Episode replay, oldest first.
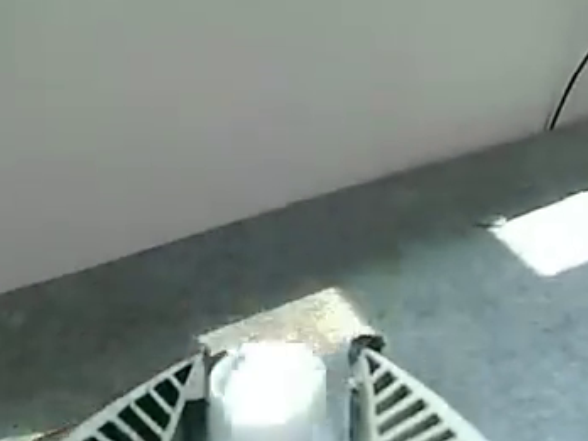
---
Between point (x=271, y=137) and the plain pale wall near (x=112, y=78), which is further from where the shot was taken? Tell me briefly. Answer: Point (x=271, y=137).
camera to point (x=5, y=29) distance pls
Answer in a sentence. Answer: That's 42 cm.
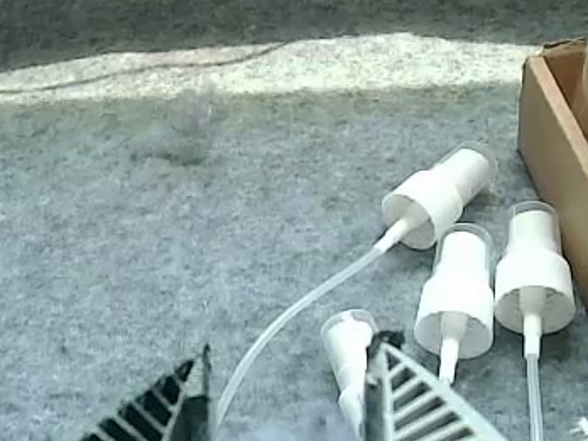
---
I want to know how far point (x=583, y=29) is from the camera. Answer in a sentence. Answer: The camera is 34 cm from point (x=583, y=29).
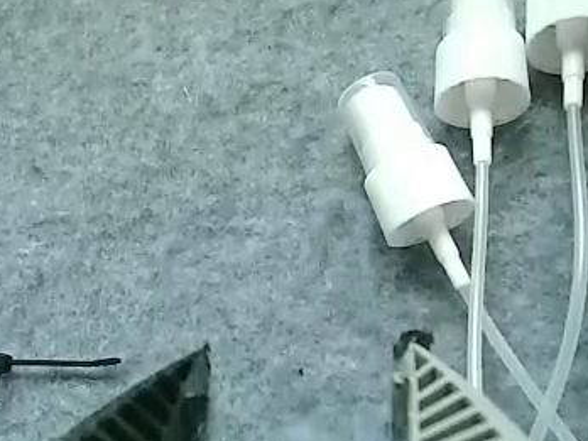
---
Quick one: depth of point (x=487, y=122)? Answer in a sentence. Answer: The camera is 19 cm from point (x=487, y=122).
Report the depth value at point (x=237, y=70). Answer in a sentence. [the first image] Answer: It's roughly 51 cm from the lens.
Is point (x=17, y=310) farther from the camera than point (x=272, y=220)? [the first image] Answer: No
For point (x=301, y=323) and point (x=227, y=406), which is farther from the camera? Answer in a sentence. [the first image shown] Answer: Point (x=301, y=323) sits farther back.
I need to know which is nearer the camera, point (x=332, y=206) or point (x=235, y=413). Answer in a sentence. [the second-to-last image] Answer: It's point (x=235, y=413).
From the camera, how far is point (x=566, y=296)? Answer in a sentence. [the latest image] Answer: I'd estimate 19 cm.
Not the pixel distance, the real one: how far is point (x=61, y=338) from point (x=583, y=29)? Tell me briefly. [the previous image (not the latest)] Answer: approx 25 cm
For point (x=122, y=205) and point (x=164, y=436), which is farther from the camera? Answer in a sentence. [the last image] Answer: Point (x=122, y=205) is deeper.
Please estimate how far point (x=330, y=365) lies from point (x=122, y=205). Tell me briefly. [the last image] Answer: About 8 cm apart.
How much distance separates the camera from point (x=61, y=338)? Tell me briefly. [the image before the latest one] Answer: 26 cm or so.
